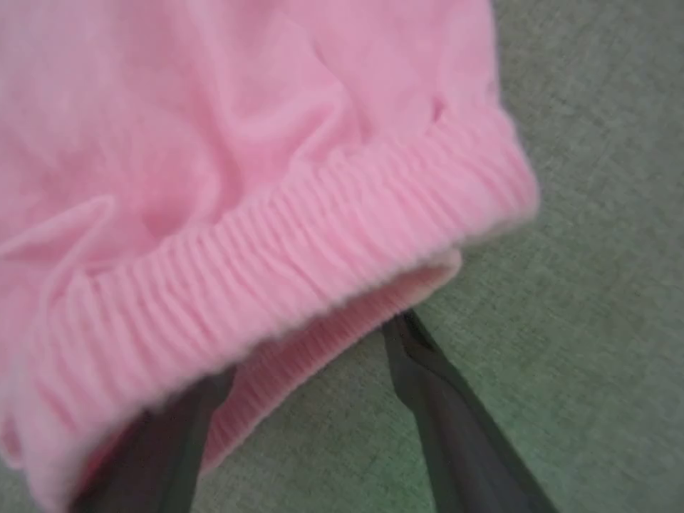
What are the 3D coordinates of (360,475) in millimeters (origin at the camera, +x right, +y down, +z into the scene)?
(5, 60, 97)

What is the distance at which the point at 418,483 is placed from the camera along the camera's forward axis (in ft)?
0.321

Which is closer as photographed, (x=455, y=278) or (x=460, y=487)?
(x=460, y=487)

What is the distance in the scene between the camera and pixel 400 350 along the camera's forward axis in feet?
0.272

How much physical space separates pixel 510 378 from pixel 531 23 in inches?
3.75

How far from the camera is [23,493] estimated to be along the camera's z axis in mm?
96

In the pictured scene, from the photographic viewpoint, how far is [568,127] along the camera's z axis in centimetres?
9.6

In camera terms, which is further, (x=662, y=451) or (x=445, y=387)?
(x=662, y=451)

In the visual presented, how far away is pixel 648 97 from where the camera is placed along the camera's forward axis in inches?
3.89

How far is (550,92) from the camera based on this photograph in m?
0.096

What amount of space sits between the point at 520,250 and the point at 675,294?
0.046m

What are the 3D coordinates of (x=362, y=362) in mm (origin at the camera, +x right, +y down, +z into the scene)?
(5, 28, 95)

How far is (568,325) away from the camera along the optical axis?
0.319 feet

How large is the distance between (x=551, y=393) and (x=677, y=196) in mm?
64

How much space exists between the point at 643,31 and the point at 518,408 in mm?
110

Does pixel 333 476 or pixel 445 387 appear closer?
pixel 445 387

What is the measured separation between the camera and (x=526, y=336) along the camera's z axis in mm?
96

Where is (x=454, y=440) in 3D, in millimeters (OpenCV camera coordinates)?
(20, 32, 63)

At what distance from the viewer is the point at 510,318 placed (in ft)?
0.315
